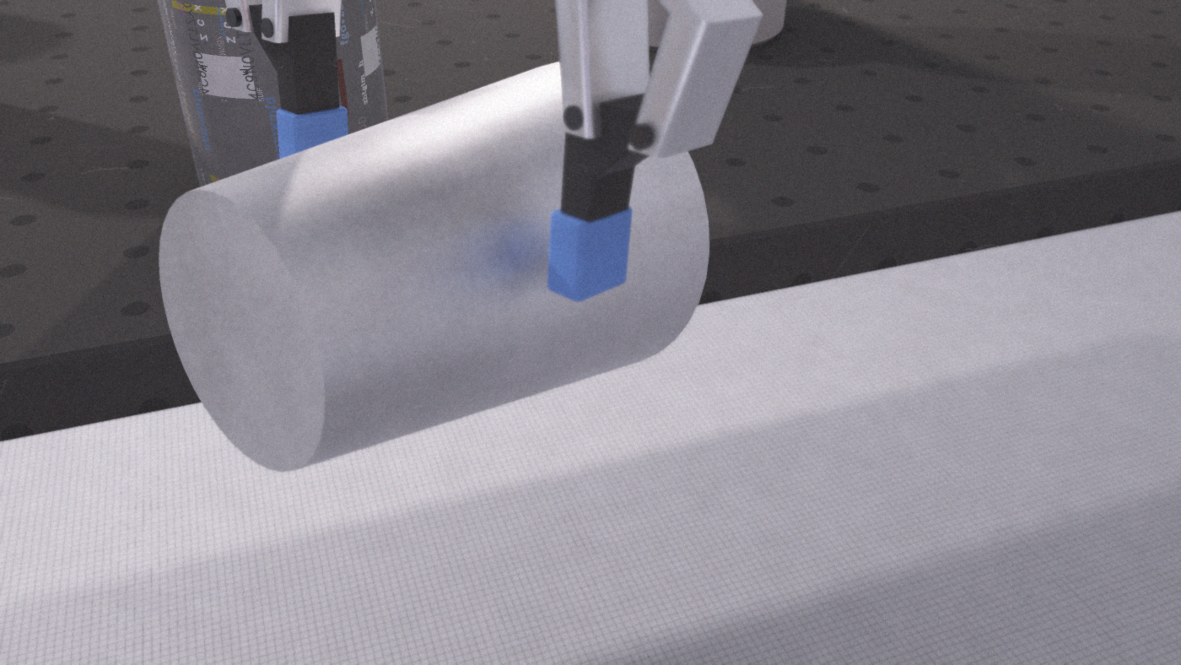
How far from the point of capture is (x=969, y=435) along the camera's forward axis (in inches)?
67.03

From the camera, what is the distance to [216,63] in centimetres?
35.9

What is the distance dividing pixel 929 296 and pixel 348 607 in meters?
1.347

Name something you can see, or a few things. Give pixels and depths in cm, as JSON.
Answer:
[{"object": "cup", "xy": [412, 277], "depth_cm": 18.7}]

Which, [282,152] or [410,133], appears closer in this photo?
[410,133]

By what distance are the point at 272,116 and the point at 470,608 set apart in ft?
3.641

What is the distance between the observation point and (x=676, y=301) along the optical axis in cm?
24.1

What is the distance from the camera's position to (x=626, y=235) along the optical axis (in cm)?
19.6

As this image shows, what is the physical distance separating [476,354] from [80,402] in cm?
19.6

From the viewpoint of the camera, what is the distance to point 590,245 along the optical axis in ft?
0.616

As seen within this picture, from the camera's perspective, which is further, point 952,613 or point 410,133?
point 952,613

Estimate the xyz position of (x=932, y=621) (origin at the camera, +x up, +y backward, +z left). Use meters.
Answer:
(-0.400, -1.365, -0.473)

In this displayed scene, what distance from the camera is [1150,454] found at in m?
1.666

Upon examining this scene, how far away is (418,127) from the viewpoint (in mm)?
211

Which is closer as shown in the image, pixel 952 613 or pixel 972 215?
pixel 972 215

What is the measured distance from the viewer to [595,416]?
173.2cm

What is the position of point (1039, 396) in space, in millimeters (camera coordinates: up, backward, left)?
(-116, -1797, -818)

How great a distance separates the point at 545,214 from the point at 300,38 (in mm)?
77
